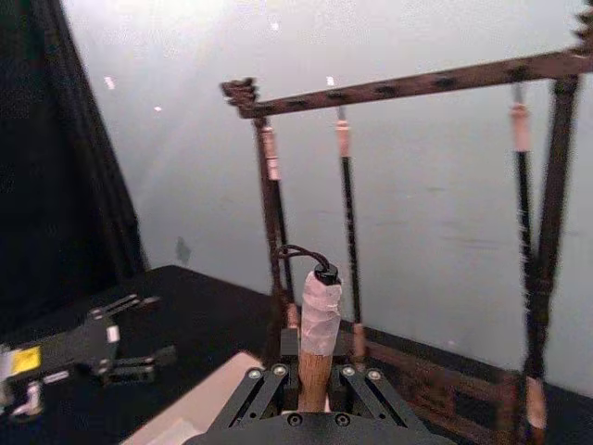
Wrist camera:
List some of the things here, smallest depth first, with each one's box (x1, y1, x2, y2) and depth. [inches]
- dark wooden brush rack: [221, 7, 593, 445]; 12.4 in
- black curtain: [0, 0, 145, 334]; 35.6 in

